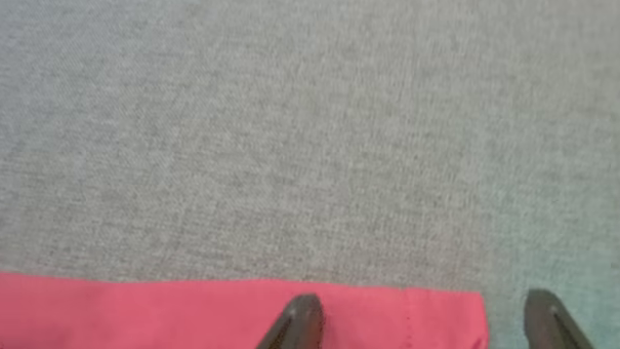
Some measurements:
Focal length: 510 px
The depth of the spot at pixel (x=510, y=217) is 122 millimeters.
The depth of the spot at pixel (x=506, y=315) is 107 millimeters.
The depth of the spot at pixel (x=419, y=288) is 111 millimeters.
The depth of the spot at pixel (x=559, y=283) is 110 millimeters.
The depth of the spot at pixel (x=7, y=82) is 174 millimeters.
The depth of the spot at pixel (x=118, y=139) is 153 millimeters.
